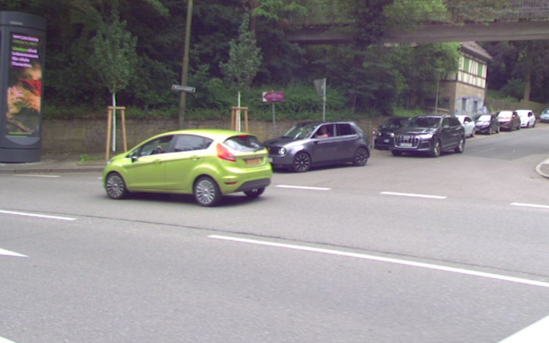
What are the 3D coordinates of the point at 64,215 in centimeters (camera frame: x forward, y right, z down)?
(1046, -371, 76)

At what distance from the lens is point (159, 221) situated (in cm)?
942

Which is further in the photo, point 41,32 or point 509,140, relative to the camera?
point 509,140

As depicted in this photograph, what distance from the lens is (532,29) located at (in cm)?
2902

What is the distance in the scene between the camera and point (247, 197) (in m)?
10.3

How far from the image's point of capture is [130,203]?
1170 centimetres

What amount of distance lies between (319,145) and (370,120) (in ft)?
46.2

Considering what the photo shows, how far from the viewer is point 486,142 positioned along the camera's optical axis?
32284 mm

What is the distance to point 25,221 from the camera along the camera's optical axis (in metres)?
10.0

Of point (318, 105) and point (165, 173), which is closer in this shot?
point (165, 173)

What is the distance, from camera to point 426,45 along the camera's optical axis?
36.1m

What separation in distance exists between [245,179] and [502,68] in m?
62.2

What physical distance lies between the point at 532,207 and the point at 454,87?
113ft

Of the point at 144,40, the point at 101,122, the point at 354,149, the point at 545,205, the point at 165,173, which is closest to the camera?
the point at 545,205

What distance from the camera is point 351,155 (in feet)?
58.3

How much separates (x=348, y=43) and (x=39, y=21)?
1879cm

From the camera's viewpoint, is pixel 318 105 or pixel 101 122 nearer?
pixel 101 122

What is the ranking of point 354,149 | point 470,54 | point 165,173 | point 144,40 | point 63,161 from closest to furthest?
point 165,173 < point 354,149 < point 63,161 < point 144,40 < point 470,54

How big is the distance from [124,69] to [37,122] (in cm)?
329

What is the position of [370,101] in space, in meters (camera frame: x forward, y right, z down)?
(34.11, 6.00, -4.21)

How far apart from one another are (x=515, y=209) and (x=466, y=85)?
3677 centimetres

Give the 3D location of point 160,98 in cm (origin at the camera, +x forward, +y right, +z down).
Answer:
(2489, -491, -310)

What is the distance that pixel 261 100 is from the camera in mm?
25841
